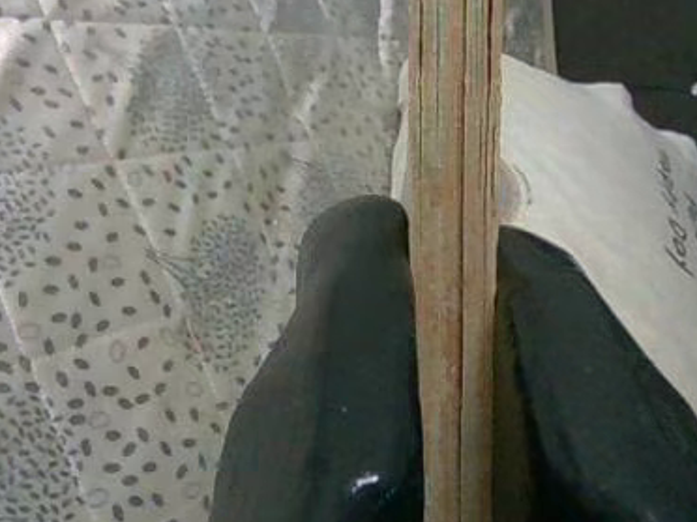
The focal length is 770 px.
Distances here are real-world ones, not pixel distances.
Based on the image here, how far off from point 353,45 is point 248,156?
21.0 cm

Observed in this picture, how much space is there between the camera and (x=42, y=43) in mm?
454

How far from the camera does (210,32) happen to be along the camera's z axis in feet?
1.849

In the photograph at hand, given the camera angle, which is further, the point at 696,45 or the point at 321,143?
the point at 696,45

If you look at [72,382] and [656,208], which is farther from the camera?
[656,208]

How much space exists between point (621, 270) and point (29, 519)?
38.8cm

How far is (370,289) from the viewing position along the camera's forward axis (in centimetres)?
7.7

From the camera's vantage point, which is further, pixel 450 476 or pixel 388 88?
pixel 388 88

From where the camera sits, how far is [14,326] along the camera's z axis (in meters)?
0.384

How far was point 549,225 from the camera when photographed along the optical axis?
535 millimetres

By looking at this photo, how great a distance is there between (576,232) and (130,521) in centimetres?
33.8

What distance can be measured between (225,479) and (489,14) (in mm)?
56

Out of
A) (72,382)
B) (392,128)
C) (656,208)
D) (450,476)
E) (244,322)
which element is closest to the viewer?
(450,476)

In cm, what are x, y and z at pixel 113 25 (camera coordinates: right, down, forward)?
(-15.4, -15.5, 49.8)

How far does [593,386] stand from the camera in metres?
0.065

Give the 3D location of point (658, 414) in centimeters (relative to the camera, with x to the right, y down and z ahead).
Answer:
(2.6, 1.3, 6.4)

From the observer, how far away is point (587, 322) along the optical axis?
7.3 cm

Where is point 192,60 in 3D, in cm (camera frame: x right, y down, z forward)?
(-11.0, -14.3, 53.8)

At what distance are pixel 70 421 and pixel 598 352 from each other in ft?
1.194

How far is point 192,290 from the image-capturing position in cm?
46.8

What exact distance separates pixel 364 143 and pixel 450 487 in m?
0.591

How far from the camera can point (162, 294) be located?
45.2 centimetres

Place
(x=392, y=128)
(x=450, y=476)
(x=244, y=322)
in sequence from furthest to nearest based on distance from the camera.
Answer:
(x=392, y=128) → (x=244, y=322) → (x=450, y=476)
